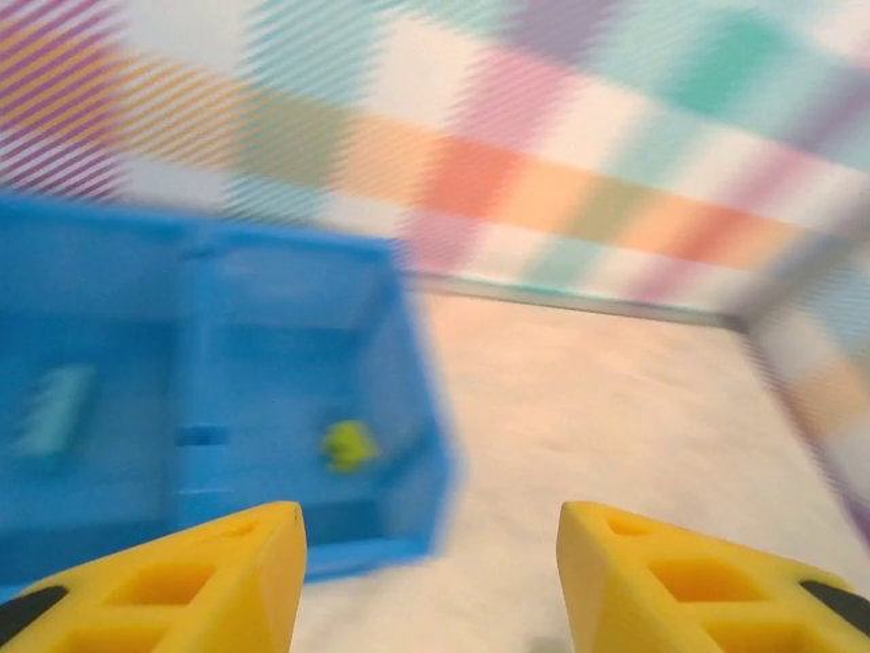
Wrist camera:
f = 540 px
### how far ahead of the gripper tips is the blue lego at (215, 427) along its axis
174 mm

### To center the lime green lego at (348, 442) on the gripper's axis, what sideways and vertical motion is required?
left by 61 mm, down by 188 mm

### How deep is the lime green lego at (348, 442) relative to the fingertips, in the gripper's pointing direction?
265 mm

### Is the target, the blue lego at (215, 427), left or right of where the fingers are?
left

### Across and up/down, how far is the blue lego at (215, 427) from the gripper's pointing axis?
left by 118 mm, down by 107 mm

